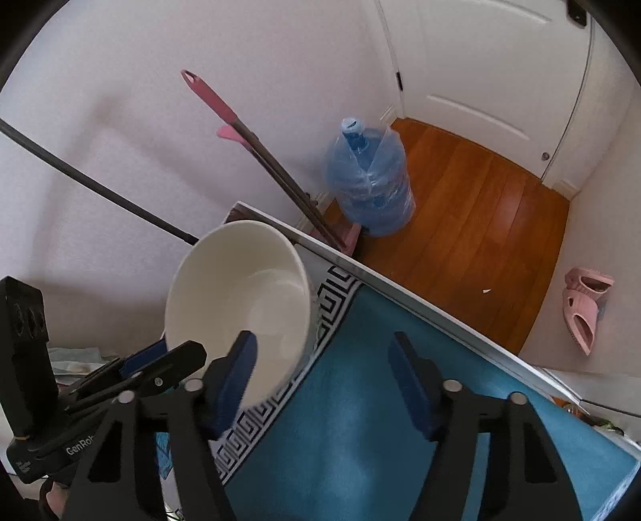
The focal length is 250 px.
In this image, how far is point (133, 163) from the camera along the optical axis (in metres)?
0.393

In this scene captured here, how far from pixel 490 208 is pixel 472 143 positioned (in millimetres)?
362

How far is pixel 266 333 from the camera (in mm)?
170

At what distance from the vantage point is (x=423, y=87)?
795 millimetres

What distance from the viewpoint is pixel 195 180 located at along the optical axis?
0.549 metres

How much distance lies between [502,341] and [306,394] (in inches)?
32.37

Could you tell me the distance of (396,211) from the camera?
2.534 feet

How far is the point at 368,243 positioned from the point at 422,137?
615 mm

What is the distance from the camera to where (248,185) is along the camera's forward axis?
690 mm

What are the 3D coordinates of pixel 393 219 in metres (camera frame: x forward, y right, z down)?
(0.804, 0.251, -0.188)

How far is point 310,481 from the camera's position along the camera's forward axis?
136 mm

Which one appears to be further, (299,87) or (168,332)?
(299,87)

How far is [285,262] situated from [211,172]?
55.6 cm

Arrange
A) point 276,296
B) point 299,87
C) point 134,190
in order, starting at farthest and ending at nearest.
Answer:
point 299,87, point 134,190, point 276,296

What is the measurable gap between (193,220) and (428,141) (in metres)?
1.040

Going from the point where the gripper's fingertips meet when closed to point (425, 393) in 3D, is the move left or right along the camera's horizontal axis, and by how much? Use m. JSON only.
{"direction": "right", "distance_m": 0.035}

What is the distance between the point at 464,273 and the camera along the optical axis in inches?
30.43

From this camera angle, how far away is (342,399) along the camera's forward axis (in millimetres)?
146

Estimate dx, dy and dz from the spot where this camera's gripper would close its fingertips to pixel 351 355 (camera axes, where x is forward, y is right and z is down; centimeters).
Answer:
(2.3, 1.9, 1.6)

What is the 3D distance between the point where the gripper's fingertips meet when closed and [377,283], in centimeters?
4.8

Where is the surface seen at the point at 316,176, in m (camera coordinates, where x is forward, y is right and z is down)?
(0.887, -0.013, -0.369)

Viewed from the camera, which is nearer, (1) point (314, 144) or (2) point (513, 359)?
(2) point (513, 359)

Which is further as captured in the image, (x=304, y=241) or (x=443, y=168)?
(x=443, y=168)

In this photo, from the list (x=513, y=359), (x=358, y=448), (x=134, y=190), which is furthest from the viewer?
(x=134, y=190)

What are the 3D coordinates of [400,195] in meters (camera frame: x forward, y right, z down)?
(0.720, 0.251, -0.248)

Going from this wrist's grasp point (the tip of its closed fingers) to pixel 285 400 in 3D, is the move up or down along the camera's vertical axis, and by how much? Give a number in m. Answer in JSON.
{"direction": "down", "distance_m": 0.055}

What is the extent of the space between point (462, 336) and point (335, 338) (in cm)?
8.0
